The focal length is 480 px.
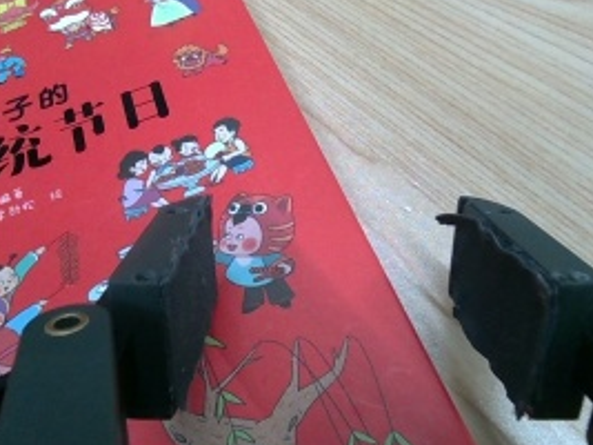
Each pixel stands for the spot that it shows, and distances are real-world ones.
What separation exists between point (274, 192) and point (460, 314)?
51mm

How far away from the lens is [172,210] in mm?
88

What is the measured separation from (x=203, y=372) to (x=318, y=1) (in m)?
0.132

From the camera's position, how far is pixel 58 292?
0.113m

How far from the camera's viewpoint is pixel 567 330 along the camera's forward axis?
65mm

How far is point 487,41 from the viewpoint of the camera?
0.494 ft

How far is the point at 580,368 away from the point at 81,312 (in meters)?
0.068

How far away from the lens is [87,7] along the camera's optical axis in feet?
0.537

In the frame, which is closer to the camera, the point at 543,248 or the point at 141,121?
the point at 543,248

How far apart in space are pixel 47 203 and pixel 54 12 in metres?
0.082

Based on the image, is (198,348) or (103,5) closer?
(198,348)

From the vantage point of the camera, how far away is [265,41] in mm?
162

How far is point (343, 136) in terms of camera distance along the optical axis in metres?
0.139

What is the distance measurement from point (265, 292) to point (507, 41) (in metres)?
0.111

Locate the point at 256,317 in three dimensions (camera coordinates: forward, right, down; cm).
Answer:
(10.5, -0.9, 2.0)

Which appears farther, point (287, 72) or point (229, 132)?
point (287, 72)

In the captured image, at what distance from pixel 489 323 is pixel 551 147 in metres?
0.072

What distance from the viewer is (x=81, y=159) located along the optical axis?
131 millimetres

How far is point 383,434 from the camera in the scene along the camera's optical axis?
0.092m

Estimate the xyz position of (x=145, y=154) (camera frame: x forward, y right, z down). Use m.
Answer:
(0.130, -0.041, -0.018)

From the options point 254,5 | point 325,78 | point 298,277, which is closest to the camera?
point 298,277

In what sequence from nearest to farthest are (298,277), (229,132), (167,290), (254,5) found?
(167,290)
(298,277)
(229,132)
(254,5)

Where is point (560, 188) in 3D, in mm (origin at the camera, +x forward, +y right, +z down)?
(124, 68, -9)
